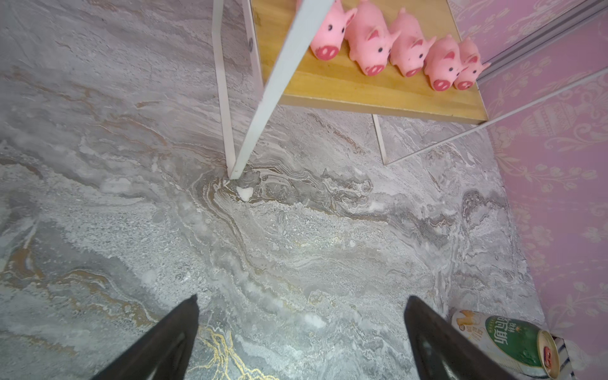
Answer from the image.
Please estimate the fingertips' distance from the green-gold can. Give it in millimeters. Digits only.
399
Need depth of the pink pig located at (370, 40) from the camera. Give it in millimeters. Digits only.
154
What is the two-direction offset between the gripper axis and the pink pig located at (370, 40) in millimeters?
right 50, then up 107
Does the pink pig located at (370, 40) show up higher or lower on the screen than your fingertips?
higher
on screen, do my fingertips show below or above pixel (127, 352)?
above
